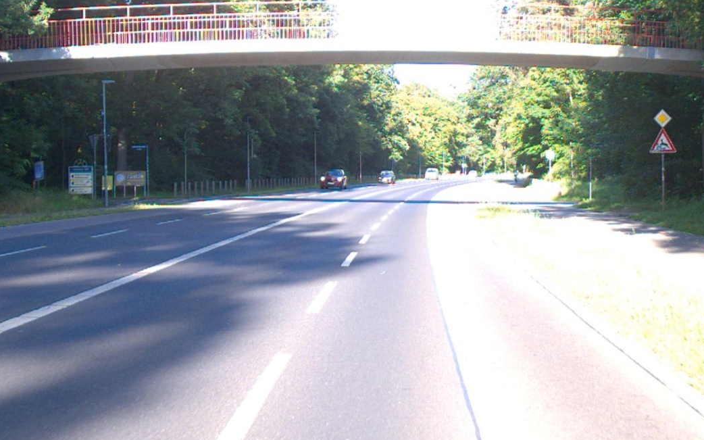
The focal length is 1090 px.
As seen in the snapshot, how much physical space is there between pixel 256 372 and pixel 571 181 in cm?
6367

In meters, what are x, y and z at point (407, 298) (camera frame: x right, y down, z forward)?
(0.70, 0.92, 13.56)

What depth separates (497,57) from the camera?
129ft

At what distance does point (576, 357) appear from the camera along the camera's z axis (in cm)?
921

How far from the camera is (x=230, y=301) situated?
13.1 meters

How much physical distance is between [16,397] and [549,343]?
4.87 meters

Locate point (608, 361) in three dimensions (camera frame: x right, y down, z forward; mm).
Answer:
(2145, 1135, 9078)

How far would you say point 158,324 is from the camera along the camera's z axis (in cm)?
1117

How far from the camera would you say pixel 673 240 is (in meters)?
24.0

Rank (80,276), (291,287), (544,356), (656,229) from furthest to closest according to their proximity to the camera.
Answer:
(656,229) → (80,276) → (291,287) → (544,356)

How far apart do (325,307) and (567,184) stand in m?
57.1

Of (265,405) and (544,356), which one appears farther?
(544,356)

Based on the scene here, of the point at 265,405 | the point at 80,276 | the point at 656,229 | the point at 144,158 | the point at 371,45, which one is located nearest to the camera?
the point at 265,405

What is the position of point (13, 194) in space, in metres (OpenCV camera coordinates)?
(-13.26, -0.94, 43.70)

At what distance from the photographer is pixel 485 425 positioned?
671cm

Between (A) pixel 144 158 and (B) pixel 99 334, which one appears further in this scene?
(A) pixel 144 158

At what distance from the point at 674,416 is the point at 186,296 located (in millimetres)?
7704

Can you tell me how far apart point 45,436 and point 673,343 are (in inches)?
227

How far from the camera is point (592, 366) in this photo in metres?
8.90

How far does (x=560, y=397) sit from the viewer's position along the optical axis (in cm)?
763

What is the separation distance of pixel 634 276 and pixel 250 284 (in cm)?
536

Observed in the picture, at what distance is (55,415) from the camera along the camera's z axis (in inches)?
277

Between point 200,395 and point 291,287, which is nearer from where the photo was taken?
point 200,395
